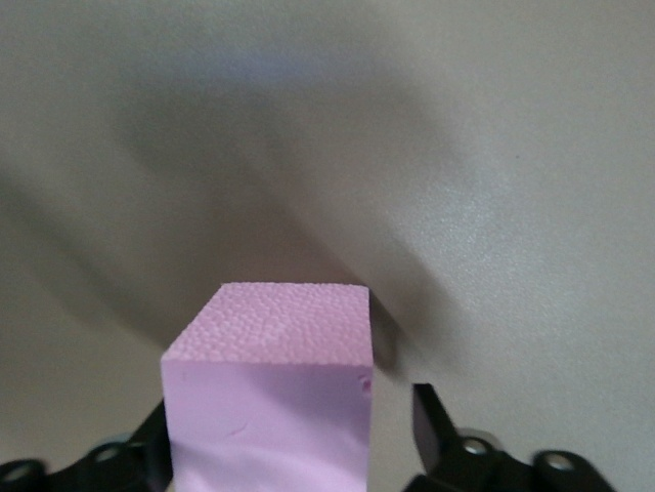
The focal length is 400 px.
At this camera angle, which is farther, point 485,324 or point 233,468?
point 485,324

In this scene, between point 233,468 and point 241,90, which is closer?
point 233,468

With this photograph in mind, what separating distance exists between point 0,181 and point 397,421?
0.195 meters

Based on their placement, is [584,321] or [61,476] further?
[584,321]

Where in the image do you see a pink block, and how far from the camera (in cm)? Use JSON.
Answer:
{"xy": [268, 401], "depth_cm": 10.9}

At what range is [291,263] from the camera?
0.160 meters

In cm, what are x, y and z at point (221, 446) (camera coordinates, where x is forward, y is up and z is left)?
(11.3, -5.7, 3.1)

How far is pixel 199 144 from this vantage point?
0.495 ft

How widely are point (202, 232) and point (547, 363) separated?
150 mm

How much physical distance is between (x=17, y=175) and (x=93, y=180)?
3.3 cm

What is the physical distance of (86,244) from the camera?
165 millimetres

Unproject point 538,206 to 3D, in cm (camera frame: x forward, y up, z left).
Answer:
(14.6, 1.5, -7.8)

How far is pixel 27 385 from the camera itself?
185mm

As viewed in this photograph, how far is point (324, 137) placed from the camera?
0.147 m

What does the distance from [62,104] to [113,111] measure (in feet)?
0.066

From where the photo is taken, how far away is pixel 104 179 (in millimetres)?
157

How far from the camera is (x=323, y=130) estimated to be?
14.6 centimetres

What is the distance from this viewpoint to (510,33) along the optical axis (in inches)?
5.24
